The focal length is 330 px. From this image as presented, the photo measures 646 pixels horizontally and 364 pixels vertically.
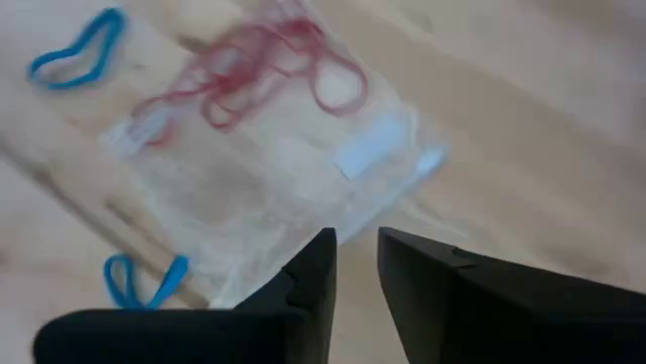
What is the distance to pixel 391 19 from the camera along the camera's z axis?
21.7 centimetres

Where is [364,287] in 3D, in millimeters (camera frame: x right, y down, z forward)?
(24, 60, 190)

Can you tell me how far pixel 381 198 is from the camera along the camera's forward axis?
198mm

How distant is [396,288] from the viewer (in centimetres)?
8.8

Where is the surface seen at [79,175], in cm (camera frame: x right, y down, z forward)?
(-16.2, -0.6, 21.4)

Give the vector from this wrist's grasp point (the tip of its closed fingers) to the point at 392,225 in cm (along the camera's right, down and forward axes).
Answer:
(3.0, 0.6, 8.6)

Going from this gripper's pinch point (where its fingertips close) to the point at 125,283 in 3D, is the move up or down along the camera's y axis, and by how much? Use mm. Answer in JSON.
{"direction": "down", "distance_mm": 42}

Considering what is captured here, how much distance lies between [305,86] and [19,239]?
0.210m

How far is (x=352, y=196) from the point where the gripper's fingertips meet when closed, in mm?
91

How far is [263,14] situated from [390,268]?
0.202m

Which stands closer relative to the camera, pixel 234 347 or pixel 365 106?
pixel 234 347

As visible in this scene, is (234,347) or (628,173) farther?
(628,173)

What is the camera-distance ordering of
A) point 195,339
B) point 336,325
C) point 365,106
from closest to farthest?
1. point 195,339
2. point 336,325
3. point 365,106

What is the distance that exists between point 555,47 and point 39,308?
0.364 m

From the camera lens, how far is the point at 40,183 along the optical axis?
0.215m

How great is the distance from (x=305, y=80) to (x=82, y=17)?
17.2cm

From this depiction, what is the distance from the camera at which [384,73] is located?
0.694 ft

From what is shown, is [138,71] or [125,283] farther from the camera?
[138,71]

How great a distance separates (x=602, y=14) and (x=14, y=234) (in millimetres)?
404

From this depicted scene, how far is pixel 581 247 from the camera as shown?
185 mm

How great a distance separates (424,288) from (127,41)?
0.842ft

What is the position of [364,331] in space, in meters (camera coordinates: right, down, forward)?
(0.023, 0.084, 0.186)

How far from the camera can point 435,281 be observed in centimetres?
6.8

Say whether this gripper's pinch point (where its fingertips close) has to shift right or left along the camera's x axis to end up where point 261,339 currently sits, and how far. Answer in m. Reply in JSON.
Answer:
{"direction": "left", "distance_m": 0.017}

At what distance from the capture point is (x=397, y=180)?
0.199 meters

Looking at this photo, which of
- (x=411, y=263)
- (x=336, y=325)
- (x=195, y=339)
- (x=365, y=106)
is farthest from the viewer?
(x=365, y=106)

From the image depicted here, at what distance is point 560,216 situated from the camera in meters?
0.189
